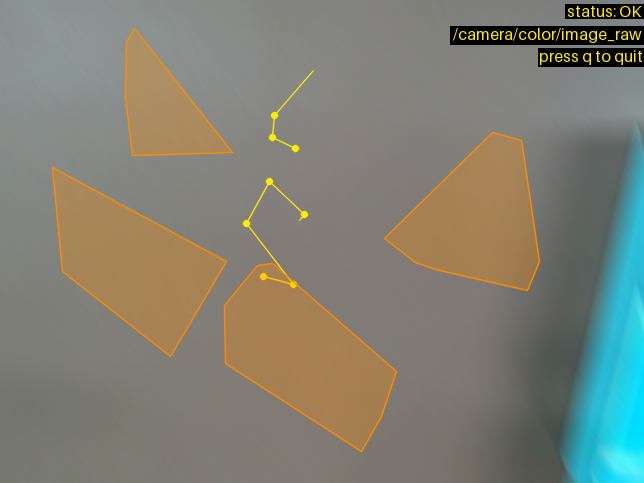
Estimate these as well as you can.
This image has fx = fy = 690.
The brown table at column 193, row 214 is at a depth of 57.8 cm.
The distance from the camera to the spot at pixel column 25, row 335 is 60.3 cm.
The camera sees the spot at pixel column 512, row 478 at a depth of 58.2 cm.
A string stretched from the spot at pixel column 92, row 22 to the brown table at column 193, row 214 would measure 17.0 cm.
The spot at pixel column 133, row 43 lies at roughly 56.7 cm from the camera.
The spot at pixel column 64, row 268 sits 59.3 cm from the camera.
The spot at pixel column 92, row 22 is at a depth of 56.7 cm.
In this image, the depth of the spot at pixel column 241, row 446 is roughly 59.9 cm.
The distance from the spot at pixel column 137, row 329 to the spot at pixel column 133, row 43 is 23.5 cm.
